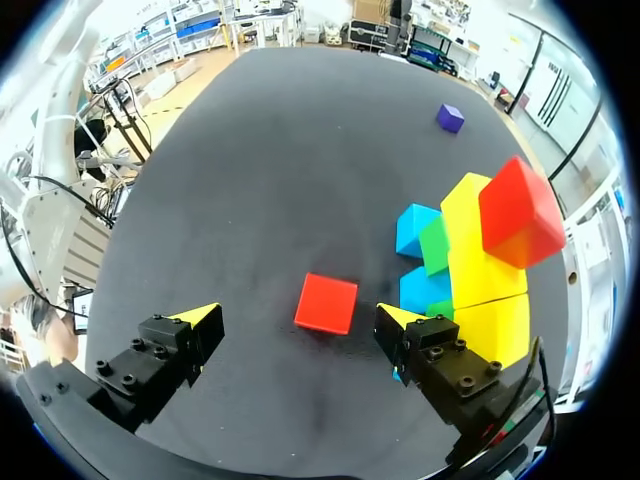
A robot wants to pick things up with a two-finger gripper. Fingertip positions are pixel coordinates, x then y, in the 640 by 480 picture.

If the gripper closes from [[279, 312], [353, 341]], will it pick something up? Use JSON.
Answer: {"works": true}

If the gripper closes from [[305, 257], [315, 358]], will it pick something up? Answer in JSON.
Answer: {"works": true}

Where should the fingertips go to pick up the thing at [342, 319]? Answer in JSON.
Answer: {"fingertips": [[284, 298], [362, 315]]}

